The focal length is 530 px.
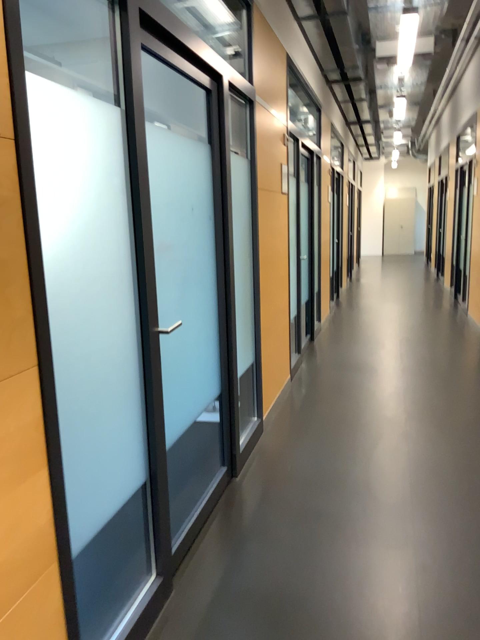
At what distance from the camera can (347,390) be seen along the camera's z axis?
4277 millimetres

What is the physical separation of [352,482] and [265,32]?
2.90m

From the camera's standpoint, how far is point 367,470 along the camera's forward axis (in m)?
2.95

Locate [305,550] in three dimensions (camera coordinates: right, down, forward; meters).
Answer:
(0.27, 0.99, 2.26)

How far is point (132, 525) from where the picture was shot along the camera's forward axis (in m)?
2.45

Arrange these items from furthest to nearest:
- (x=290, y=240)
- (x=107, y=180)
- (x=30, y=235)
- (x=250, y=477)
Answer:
(x=290, y=240), (x=250, y=477), (x=107, y=180), (x=30, y=235)

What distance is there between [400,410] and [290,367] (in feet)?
3.65

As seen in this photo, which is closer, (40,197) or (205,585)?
(40,197)

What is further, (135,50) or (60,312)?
(135,50)

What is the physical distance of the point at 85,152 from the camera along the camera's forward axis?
1.45m

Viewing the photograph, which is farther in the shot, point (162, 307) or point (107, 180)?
point (162, 307)

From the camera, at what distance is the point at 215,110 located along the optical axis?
2.54 m

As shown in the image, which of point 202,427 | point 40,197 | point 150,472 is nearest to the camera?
point 40,197

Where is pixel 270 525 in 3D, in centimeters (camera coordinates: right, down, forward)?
(13, 96, 246)

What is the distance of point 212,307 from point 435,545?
1.47 m

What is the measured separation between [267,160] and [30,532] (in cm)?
287

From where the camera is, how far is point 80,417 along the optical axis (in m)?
1.45

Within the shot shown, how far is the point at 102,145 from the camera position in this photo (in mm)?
1555

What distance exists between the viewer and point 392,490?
2.73 meters

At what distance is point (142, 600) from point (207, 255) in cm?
148

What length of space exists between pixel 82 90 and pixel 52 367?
0.75 metres

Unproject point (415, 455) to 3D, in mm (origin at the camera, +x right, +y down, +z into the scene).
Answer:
(1019, 802, 3107)

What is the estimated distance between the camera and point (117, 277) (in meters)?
1.67
